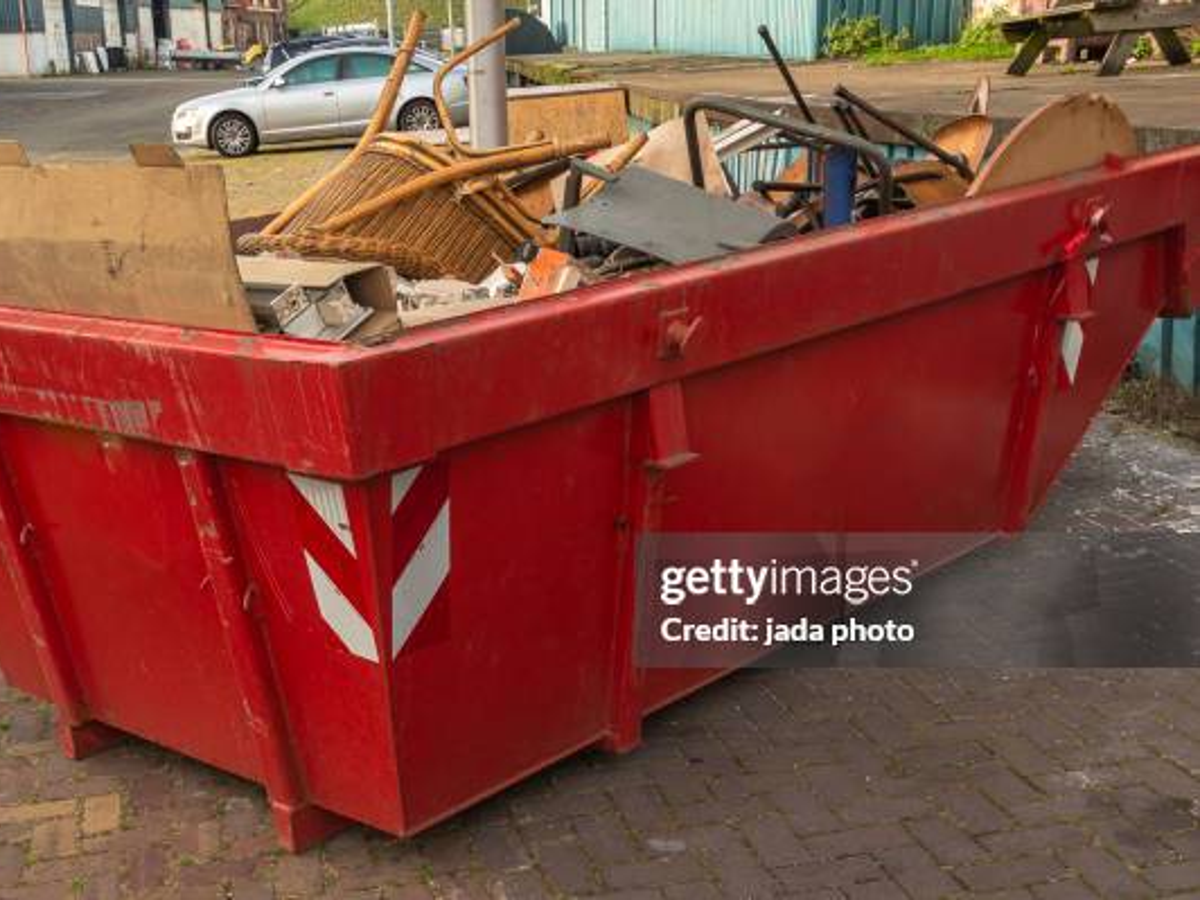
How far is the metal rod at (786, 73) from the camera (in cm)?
428.9
